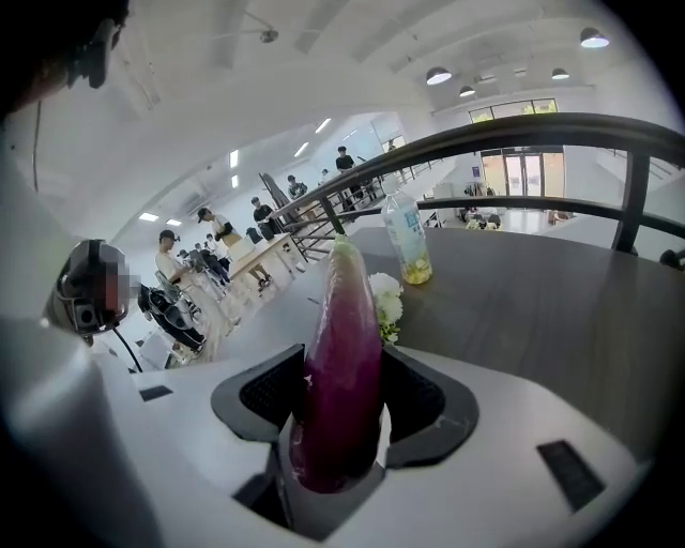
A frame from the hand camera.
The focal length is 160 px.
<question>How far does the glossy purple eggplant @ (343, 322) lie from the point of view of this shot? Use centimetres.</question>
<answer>8.1 centimetres.</answer>
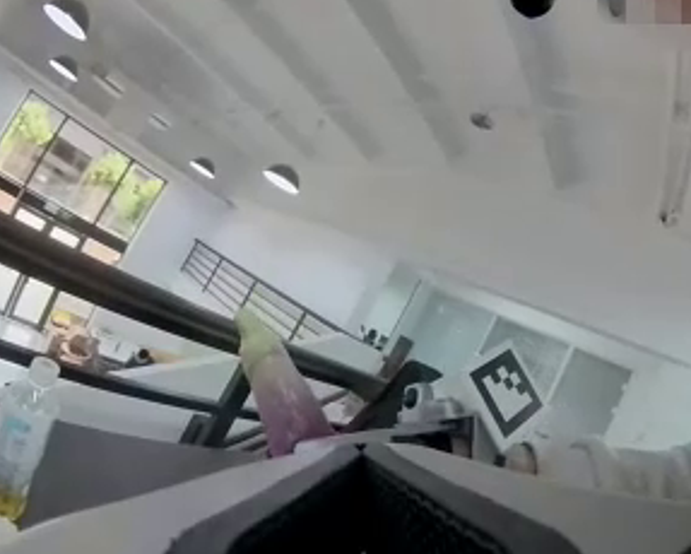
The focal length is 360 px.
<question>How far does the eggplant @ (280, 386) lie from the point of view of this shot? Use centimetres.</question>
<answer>23.5 centimetres.</answer>
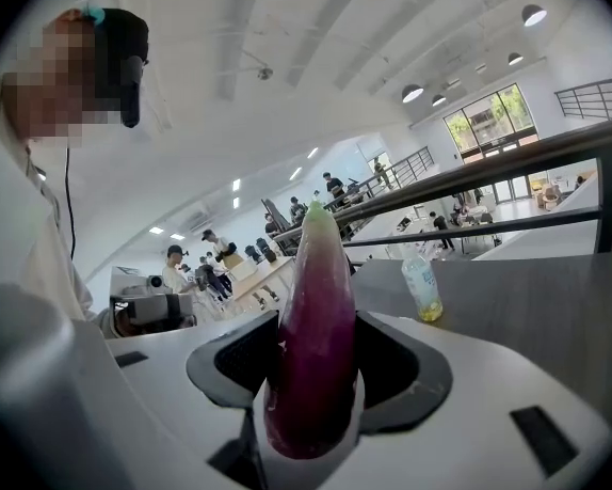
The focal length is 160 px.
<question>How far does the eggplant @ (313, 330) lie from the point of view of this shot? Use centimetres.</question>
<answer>7.8 centimetres.</answer>
